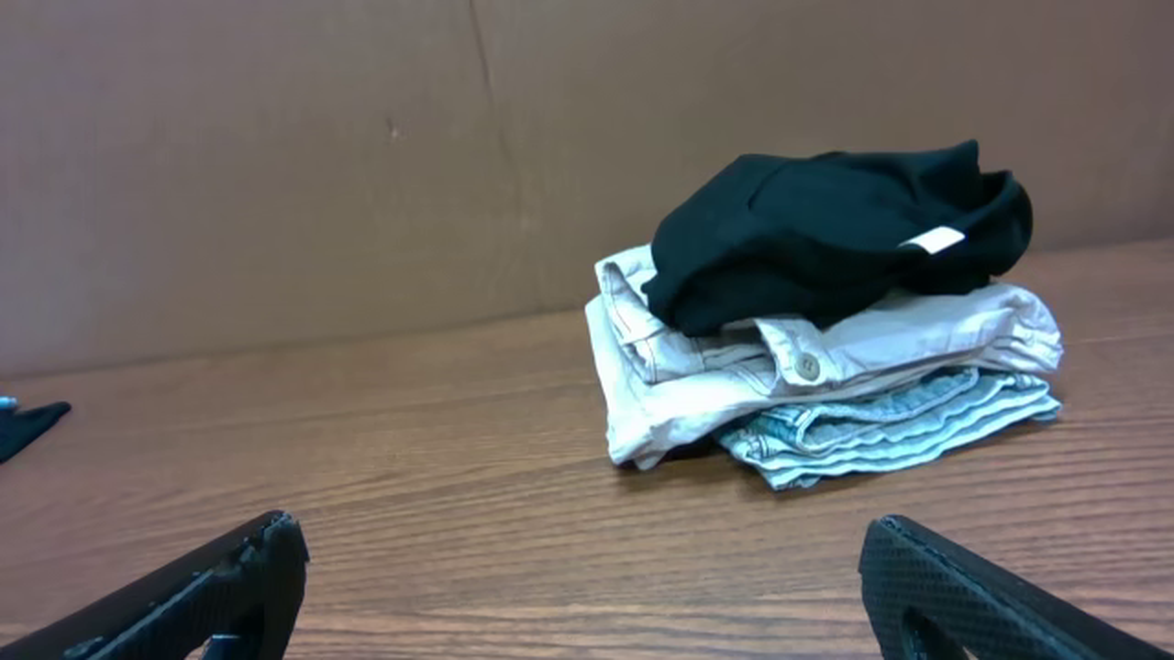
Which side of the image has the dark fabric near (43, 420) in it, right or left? left
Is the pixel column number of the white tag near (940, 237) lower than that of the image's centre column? no
